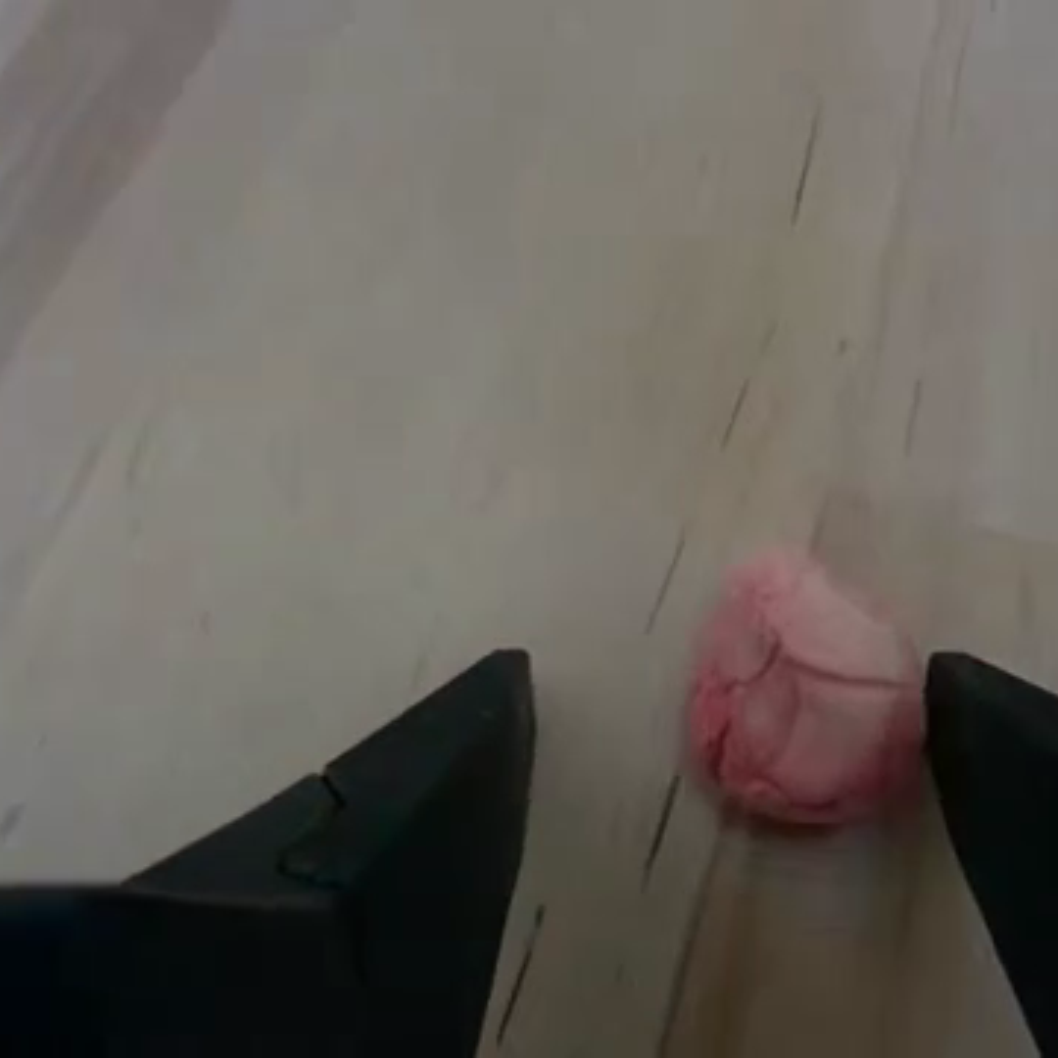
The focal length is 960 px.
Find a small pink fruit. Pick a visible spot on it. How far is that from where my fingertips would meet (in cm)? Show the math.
Where the fingertips would meet: at (732, 704), depth ≈ 11.0 cm
Small pink fruit: at (800, 700), depth ≈ 10.0 cm
Forward = object depth − fingertip depth = 10.0 − 11.0 = -1.0 cm
Right of the fingertips ≈ 0.6 cm
Down from the fingertips ≈ -0.2 cm
Total distance = √(forward² + right² + down²) = √((-1.0)² + 0.6² + (-0.2)²) = 1.2 cm
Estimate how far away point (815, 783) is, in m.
0.099
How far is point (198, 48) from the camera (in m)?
0.145
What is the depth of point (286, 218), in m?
0.133
